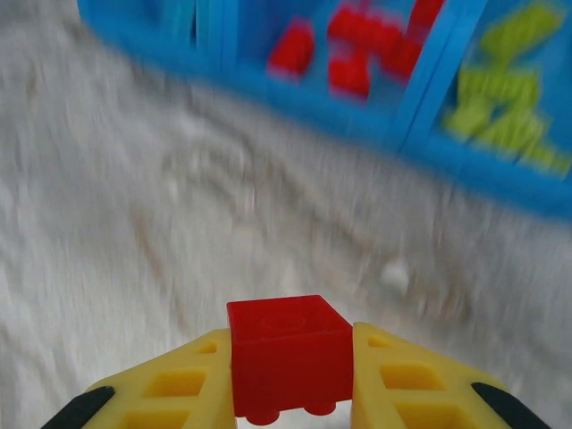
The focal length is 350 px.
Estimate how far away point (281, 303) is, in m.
0.105
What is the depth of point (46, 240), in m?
0.301
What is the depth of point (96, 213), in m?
0.306
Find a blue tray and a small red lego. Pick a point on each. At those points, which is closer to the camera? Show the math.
Blue tray: at (357, 134), depth ≈ 26.5 cm
Small red lego: at (288, 353), depth ≈ 8.4 cm
Depths: 8.4 < 26.5
Closer to the camera: small red lego
